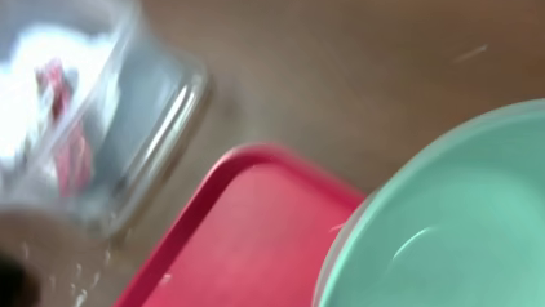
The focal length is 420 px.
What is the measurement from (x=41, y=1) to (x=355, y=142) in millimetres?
370

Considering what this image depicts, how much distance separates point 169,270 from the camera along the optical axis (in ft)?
1.182

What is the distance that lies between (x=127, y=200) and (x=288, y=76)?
0.615 feet

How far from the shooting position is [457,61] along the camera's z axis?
1.166ft

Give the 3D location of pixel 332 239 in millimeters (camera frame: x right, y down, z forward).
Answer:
(49, 69, 330)

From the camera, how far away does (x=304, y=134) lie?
14.62 inches

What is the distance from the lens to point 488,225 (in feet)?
0.396

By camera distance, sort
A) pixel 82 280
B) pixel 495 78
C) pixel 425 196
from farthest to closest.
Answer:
pixel 82 280, pixel 495 78, pixel 425 196

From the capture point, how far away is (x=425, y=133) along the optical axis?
0.341m

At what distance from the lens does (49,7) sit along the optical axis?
1.564ft

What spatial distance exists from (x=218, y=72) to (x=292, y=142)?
0.109m

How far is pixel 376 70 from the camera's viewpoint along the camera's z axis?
37.4 cm

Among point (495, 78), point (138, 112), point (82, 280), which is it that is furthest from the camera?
point (138, 112)

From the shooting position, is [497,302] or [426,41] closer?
[497,302]

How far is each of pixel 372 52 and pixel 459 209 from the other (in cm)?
28.5

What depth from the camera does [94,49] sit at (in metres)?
0.438

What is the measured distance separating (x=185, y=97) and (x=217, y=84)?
33 mm

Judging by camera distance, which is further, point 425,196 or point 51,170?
point 51,170

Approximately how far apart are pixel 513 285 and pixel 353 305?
0.167ft

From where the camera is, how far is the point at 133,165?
40.4cm

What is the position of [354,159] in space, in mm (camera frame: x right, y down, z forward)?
(70, 5, 351)

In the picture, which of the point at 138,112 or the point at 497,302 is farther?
the point at 138,112

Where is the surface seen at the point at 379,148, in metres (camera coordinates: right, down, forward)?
(0.090, -0.004, 0.347)
